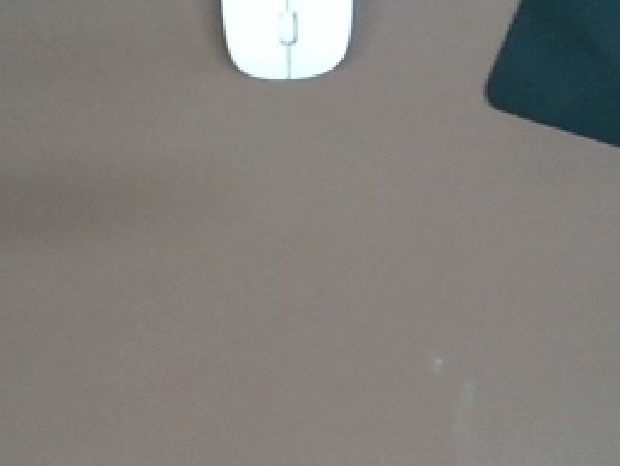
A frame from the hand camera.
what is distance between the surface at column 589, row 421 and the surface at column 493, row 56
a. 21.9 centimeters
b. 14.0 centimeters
a
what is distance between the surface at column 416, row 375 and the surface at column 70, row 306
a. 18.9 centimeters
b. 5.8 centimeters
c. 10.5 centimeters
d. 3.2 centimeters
a
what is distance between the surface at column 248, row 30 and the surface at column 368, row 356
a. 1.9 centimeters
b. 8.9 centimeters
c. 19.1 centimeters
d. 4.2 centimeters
c
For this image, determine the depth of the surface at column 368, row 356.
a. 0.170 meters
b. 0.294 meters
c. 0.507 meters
c
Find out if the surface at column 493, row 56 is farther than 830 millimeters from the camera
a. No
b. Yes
a
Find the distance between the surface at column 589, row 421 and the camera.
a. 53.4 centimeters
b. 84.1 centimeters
a
